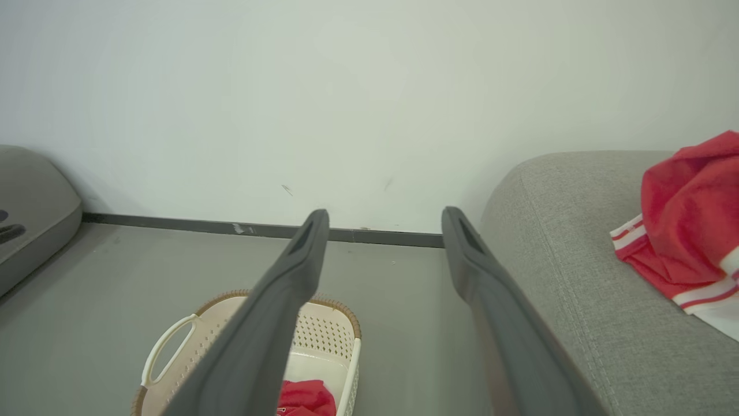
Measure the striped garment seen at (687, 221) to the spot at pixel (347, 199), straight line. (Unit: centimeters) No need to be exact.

56

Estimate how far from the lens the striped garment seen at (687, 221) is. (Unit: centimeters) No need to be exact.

18

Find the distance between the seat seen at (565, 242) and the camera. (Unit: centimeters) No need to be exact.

27

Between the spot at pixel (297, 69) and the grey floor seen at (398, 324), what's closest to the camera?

spot at pixel (297, 69)

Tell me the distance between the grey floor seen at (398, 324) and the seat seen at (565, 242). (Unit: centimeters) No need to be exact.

40

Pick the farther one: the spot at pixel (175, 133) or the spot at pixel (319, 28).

spot at pixel (175, 133)

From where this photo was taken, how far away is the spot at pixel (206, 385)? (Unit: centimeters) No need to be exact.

6

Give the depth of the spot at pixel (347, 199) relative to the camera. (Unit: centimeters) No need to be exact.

67

